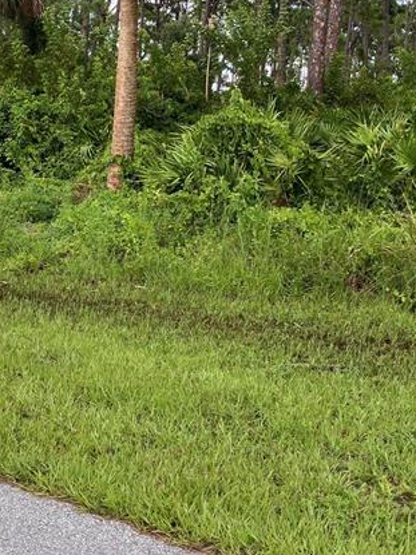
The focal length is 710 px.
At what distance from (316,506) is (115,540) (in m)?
0.88

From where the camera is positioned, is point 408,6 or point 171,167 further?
point 408,6

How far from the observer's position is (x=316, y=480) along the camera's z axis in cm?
344

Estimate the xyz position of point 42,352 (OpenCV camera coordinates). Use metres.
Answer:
(-1.23, 0.55, 5.30)

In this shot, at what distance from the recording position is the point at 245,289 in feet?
24.0

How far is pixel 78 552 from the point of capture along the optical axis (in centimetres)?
295

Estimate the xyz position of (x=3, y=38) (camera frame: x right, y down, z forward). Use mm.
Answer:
(-4557, -5319, 15179)

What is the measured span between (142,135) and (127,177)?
4.33ft

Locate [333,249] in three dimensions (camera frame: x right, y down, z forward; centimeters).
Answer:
(133, -31, 758)

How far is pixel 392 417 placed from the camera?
426 centimetres

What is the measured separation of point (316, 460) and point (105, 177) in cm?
840

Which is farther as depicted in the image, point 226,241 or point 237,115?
point 237,115

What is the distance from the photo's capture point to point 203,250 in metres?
8.16

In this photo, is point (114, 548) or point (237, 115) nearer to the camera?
point (114, 548)

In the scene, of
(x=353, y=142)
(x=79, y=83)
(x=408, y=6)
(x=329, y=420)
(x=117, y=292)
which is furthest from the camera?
(x=408, y=6)

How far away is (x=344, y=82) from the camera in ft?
47.2

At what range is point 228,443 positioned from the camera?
3.82m

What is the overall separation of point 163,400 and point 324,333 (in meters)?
2.20

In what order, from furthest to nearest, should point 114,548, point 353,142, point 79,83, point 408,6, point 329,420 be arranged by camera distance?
point 408,6 > point 79,83 > point 353,142 > point 329,420 > point 114,548

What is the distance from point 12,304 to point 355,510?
4429 millimetres

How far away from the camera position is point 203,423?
4082mm

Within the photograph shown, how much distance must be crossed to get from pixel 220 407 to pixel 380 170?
597cm

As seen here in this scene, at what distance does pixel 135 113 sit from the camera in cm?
1230
